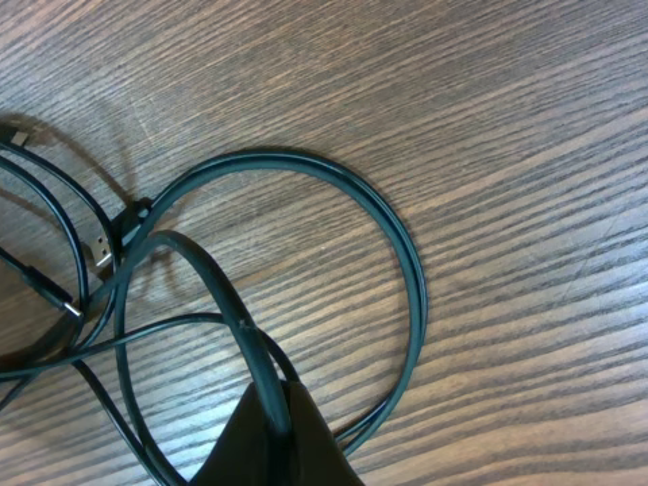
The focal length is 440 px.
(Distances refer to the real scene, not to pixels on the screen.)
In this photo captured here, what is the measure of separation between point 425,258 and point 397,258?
1.1 cm

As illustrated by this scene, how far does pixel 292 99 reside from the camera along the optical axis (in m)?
0.159

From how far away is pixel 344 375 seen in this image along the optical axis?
188 millimetres

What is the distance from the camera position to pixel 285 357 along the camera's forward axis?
0.186 meters

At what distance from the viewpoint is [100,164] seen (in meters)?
0.170

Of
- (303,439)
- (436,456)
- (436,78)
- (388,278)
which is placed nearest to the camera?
(303,439)

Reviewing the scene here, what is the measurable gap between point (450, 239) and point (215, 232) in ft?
0.299

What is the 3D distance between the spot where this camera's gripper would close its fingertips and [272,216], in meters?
0.090

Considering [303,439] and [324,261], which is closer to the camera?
[303,439]

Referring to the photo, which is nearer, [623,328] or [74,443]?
[623,328]

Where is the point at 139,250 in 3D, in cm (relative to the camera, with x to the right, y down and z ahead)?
(-7.2, 0.3, 16.5)

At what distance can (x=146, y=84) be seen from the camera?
0.527 feet

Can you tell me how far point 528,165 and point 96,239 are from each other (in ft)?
0.563

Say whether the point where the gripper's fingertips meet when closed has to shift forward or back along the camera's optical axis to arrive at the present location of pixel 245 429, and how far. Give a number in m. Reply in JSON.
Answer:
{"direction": "back", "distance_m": 0.025}

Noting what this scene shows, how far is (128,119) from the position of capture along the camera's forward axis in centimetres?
16.5

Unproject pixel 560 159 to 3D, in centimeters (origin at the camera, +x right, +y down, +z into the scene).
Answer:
(8.2, -2.9, 16.0)

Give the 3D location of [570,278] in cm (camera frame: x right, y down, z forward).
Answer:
(9.0, 1.3, 17.1)

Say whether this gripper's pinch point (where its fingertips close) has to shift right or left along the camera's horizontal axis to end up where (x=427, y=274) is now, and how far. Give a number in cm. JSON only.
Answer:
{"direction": "right", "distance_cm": 4.9}

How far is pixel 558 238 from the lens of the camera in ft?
0.548

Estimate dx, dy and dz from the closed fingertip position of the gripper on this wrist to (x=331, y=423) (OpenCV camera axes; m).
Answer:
(0.013, 0.045, 0.100)

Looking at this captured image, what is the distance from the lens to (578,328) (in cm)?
17.6

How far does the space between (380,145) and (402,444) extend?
0.422 feet

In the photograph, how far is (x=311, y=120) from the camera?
0.528 ft

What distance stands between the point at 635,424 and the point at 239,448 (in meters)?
0.186

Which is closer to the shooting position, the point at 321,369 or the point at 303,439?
the point at 303,439

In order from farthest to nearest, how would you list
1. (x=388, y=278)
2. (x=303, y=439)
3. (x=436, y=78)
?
(x=388, y=278) > (x=436, y=78) > (x=303, y=439)

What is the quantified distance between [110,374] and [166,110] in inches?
4.92
